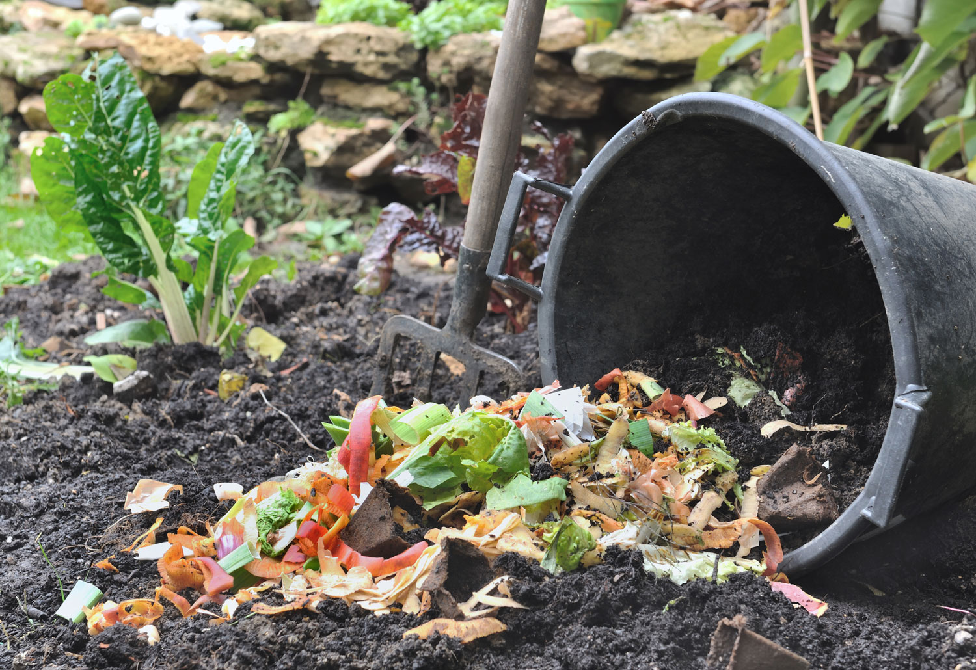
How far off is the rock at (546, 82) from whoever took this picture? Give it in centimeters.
Approx. 159.8 centimeters

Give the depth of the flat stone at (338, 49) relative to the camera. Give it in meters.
Approx. 1.723 meters

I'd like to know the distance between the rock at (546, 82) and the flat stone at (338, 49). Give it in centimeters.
Approx. 37.8 centimeters

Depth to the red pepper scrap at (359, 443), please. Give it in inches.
Approx. 28.7 inches

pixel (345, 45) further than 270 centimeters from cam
No

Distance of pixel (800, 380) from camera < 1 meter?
Yes

